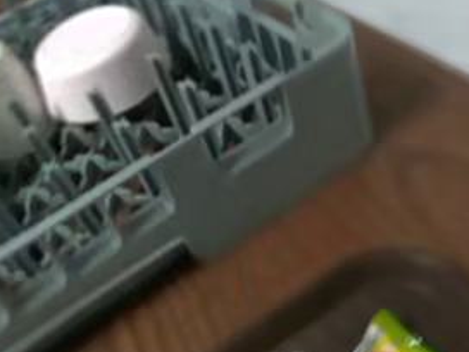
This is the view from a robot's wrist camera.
> Grasp planning: width of the small white cup seen at (93, 54) (cm)? Answer in a sentence.
The breadth of the small white cup seen at (93, 54) is about 10.7 cm.
